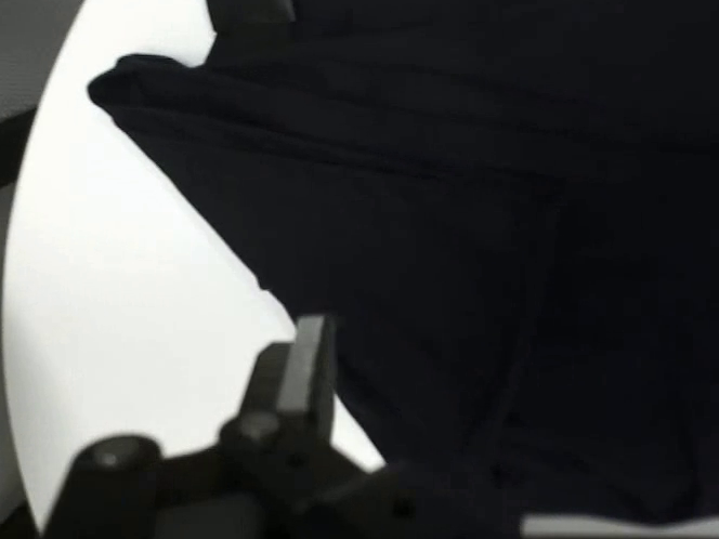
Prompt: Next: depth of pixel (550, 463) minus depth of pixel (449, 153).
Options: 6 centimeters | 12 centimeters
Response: 6 centimeters

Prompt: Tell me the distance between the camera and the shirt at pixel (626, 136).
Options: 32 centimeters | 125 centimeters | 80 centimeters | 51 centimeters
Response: 32 centimeters

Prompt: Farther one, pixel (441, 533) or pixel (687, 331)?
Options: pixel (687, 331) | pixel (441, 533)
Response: pixel (687, 331)

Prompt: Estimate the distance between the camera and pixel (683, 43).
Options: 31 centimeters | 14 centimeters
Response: 31 centimeters

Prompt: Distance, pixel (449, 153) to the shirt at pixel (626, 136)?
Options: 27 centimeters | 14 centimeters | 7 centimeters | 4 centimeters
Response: 7 centimeters

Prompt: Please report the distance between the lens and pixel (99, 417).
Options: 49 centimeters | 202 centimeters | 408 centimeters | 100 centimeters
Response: 49 centimeters

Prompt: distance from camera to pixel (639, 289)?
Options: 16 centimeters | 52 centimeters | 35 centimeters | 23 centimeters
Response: 35 centimeters

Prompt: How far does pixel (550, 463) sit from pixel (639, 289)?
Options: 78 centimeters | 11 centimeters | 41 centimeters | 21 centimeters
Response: 11 centimeters

